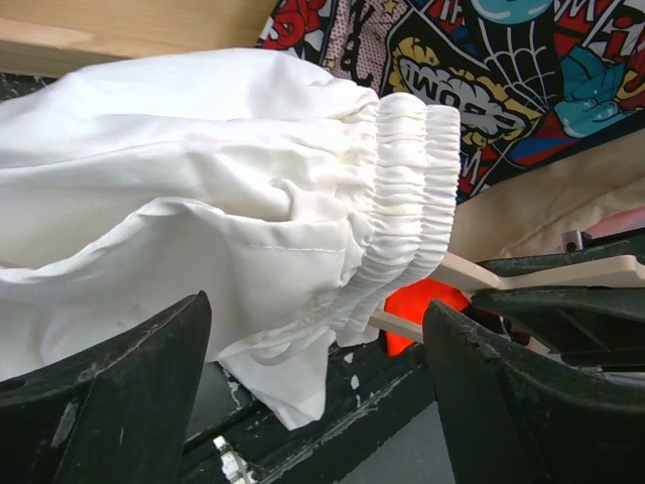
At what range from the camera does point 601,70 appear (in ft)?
1.115

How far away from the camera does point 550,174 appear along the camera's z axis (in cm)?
49.3

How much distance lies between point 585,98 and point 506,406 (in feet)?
1.212

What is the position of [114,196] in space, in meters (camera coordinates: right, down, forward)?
(-0.070, -0.015, 0.145)

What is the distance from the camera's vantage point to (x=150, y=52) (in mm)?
345

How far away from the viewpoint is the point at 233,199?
148mm

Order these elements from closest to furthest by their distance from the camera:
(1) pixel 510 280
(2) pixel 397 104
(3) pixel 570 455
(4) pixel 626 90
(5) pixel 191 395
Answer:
(3) pixel 570 455
(5) pixel 191 395
(2) pixel 397 104
(1) pixel 510 280
(4) pixel 626 90

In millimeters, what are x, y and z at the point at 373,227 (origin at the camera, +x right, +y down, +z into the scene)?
(18, -5, 155)

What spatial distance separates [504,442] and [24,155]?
0.156m

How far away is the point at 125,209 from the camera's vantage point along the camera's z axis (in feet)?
0.488

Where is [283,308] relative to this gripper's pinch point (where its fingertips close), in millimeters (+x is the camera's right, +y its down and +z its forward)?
(-11, 5, 11)

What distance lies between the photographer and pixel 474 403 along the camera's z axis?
3.80 inches

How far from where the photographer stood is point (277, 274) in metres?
0.152

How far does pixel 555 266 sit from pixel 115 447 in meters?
0.185

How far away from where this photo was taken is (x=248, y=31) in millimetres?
453

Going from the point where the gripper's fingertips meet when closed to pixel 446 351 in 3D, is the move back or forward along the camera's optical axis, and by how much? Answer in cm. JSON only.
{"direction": "back", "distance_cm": 3.3}

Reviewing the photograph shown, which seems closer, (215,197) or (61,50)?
(215,197)

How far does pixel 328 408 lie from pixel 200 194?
38.2 centimetres

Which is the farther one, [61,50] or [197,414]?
[197,414]

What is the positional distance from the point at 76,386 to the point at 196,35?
0.424 m

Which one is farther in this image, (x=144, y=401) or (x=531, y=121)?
(x=531, y=121)

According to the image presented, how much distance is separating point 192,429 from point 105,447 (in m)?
0.348

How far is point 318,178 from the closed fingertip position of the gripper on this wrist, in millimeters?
41

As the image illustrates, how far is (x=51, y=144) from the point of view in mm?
139

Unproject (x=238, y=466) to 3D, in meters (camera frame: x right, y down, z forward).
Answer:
(-0.080, 0.213, 0.408)

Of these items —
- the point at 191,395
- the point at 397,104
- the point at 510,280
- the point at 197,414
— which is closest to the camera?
the point at 191,395

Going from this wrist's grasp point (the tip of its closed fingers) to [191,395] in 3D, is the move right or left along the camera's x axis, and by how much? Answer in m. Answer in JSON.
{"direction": "left", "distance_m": 0.035}
